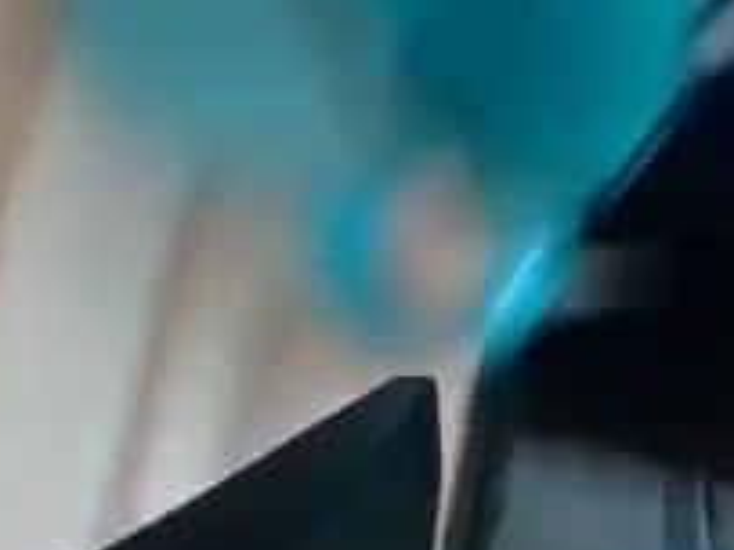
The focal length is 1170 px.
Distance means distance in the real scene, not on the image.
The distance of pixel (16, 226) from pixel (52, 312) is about 0.8in.
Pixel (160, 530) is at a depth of 3.1in.
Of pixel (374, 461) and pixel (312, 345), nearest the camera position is pixel (374, 461).
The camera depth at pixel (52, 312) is 10.3in.
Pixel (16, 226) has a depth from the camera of 10.1in.
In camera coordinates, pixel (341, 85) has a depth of 7.9in.
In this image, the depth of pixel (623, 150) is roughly 9.4in.
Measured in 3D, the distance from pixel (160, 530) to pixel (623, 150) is 7.0in.
